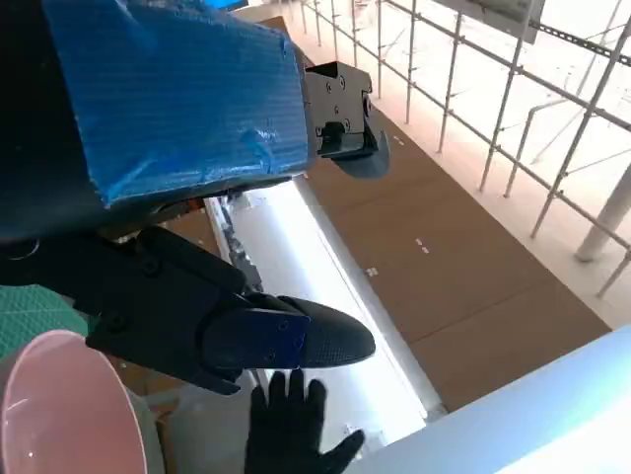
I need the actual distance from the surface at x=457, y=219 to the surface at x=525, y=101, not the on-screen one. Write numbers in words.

three feet

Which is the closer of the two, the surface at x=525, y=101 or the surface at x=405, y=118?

the surface at x=525, y=101

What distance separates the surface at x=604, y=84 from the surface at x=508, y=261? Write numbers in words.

four feet

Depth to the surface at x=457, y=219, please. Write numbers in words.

eight feet

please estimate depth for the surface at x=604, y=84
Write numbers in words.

seven feet

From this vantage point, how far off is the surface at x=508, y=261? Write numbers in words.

seven feet

